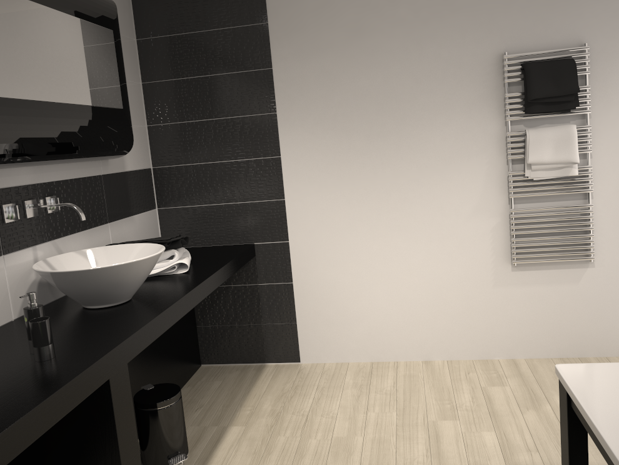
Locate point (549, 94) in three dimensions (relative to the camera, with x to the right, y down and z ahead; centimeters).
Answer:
(137, -78, 312)

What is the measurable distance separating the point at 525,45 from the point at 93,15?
2389 millimetres

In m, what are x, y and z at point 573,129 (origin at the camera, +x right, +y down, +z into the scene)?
(1.53, -0.59, 3.19)

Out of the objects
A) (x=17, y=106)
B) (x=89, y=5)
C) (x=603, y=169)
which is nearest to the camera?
(x=17, y=106)

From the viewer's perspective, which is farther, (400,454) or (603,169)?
(603,169)

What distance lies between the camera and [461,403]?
306 cm

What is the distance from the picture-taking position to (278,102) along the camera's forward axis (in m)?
3.52

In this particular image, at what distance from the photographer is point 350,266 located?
11.9ft

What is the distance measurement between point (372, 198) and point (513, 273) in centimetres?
100

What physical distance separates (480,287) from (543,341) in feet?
1.70

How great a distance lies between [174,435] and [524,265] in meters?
2.26

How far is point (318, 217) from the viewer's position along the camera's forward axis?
361cm

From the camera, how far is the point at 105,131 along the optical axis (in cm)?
271

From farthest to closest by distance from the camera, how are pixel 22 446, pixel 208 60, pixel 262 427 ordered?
pixel 208 60 → pixel 262 427 → pixel 22 446

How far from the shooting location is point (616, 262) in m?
3.36

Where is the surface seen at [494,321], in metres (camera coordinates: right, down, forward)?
(1.18, 0.56, 3.54)

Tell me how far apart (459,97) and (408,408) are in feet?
6.03

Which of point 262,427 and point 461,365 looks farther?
point 461,365

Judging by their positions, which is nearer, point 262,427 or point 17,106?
point 17,106

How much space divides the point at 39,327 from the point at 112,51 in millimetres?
1563

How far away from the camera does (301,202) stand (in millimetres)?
3609

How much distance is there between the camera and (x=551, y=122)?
3.28m

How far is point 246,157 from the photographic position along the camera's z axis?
361cm
